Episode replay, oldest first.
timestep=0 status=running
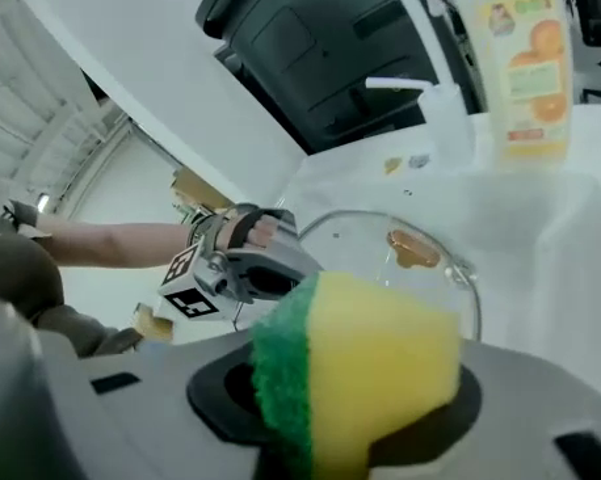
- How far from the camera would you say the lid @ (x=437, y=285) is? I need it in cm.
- ~30.3 cm.
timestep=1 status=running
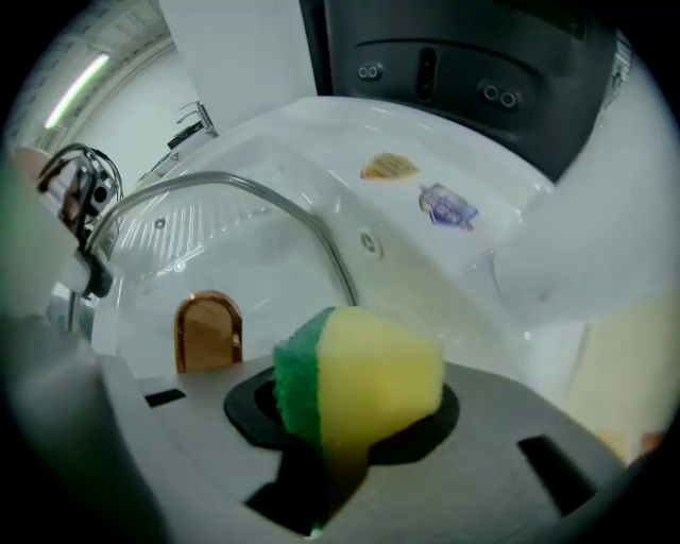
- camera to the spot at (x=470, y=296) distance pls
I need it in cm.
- ~6.5 cm.
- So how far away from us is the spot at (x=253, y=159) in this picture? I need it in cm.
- ~23.8 cm.
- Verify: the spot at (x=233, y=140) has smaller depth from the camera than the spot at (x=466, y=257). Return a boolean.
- False
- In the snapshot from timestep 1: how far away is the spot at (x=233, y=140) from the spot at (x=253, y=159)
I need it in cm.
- ~5.4 cm.
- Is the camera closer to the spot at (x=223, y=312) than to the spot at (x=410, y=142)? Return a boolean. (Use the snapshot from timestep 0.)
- True
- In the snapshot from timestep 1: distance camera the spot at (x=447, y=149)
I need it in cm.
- ~9.7 cm.
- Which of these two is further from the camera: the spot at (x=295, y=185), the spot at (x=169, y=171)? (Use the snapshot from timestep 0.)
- The spot at (x=169, y=171).
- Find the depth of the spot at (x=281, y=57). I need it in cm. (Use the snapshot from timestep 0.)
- ~39.8 cm.
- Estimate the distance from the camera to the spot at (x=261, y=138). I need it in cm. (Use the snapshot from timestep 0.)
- ~53.8 cm.
